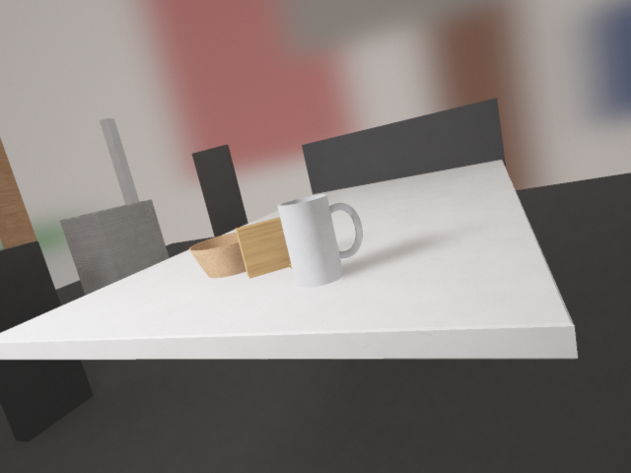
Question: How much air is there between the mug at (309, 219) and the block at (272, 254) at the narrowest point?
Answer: about 7.4cm

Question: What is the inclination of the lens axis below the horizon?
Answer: about 11°

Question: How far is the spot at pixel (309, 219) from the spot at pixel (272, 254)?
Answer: about 15.6cm

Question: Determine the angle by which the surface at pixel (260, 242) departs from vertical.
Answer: about 0°

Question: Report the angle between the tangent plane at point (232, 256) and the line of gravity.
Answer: about 19°

